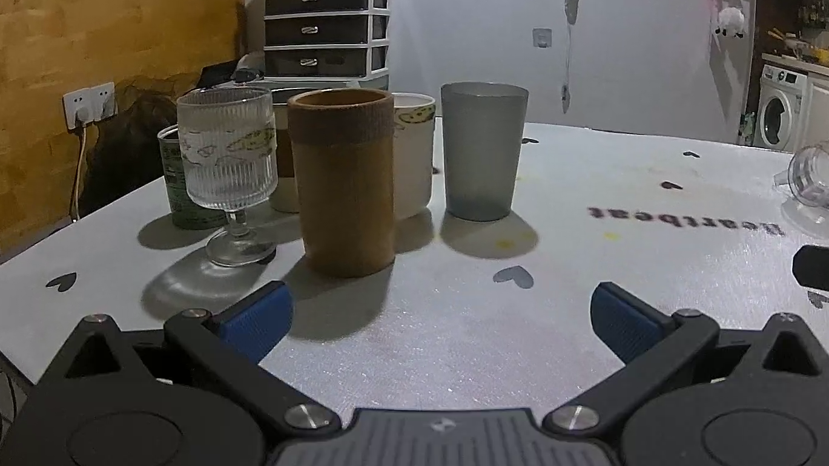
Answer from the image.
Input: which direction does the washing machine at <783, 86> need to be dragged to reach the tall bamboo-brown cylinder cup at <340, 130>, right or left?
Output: left
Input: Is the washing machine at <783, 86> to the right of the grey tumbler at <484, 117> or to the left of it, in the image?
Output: right
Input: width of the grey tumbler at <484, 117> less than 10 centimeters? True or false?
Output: true
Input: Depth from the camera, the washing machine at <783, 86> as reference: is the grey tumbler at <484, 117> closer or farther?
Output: closer
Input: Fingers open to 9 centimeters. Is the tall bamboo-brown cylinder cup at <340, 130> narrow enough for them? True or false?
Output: true
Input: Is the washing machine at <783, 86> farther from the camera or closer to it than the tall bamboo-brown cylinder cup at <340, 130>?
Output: farther
